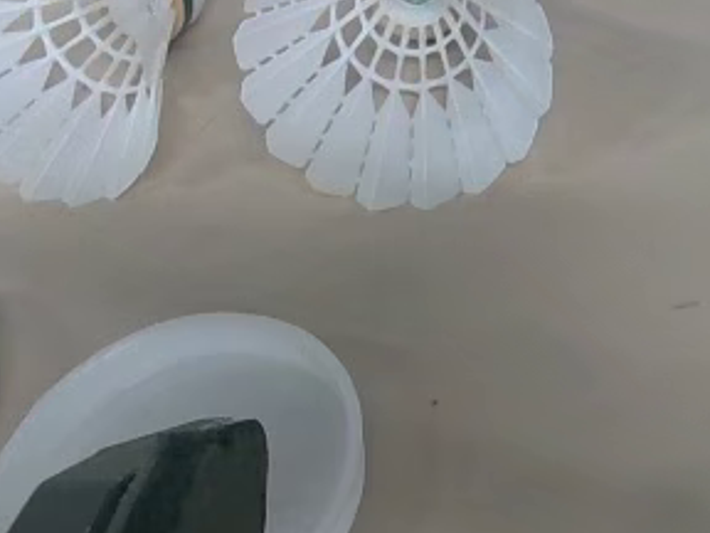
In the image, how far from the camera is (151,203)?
0.214 meters

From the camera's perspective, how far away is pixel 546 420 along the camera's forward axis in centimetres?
14.8

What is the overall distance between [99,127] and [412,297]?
0.324 feet

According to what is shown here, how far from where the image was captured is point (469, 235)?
18.1 cm

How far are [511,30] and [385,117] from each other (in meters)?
0.031

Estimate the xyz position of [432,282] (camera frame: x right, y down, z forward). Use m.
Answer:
(0.014, 0.003, 0.176)

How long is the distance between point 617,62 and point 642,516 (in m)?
0.108

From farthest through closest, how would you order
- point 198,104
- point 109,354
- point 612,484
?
point 198,104, point 109,354, point 612,484

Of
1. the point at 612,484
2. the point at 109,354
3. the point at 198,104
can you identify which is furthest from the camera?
the point at 198,104

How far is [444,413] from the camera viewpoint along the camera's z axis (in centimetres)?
15.4

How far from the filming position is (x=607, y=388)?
0.486ft

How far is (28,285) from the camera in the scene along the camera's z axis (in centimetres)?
20.7

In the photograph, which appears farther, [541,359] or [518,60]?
[518,60]

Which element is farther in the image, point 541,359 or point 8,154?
point 8,154

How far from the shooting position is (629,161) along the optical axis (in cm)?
18.3

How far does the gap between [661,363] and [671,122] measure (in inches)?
2.35

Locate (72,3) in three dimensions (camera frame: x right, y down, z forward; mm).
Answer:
(-66, -62, 247)

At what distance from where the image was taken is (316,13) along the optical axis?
0.209 m

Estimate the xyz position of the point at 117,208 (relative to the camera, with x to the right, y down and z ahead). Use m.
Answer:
(-0.049, -0.012, 0.216)

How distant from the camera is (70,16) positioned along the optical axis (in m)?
0.244

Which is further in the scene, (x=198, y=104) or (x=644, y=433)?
(x=198, y=104)

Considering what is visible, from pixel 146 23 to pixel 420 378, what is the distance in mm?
131

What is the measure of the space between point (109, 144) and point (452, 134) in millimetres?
80
